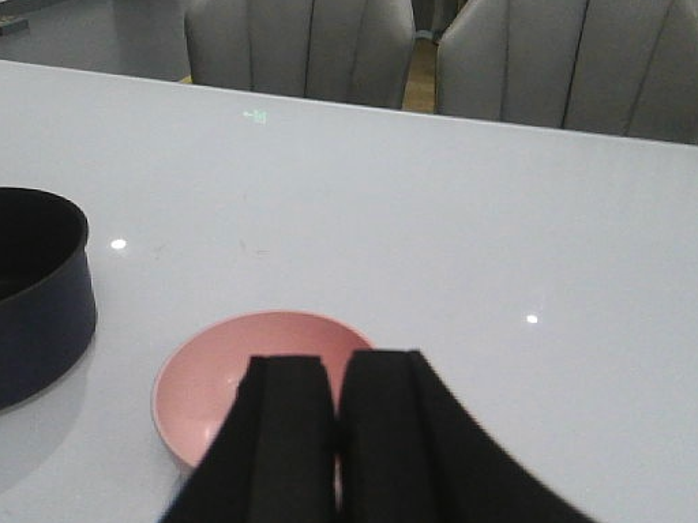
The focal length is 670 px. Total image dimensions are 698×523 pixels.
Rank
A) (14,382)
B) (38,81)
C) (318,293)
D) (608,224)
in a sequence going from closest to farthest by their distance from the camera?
(14,382), (318,293), (608,224), (38,81)

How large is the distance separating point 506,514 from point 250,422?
3.5 cm

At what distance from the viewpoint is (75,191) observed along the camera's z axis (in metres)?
0.69

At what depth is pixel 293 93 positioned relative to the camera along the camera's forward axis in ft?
4.74

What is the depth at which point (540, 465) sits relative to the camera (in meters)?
0.42

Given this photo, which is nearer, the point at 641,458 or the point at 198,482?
the point at 198,482

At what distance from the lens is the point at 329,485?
0.08 m

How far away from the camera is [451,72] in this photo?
119.9cm

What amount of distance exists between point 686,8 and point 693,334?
0.81 metres

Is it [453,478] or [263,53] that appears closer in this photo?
[453,478]

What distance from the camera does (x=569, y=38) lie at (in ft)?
4.02

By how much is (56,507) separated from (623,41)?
115.1 cm

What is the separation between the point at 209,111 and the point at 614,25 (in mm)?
745

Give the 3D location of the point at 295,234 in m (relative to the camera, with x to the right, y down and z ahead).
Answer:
(-0.051, -0.025, 0.631)

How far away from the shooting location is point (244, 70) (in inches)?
55.54

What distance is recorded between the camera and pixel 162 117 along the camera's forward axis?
871 millimetres

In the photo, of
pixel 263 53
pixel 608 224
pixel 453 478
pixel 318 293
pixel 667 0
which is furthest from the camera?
pixel 263 53

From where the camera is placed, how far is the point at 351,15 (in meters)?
1.32

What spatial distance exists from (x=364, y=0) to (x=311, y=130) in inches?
22.49

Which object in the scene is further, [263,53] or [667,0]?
[263,53]

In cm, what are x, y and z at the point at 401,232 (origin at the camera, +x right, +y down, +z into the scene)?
(5.0, -2.8, 64.2)

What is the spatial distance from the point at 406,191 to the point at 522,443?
1.121 feet

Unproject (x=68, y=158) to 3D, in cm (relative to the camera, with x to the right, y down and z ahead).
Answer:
(-32.3, -11.8, 75.9)
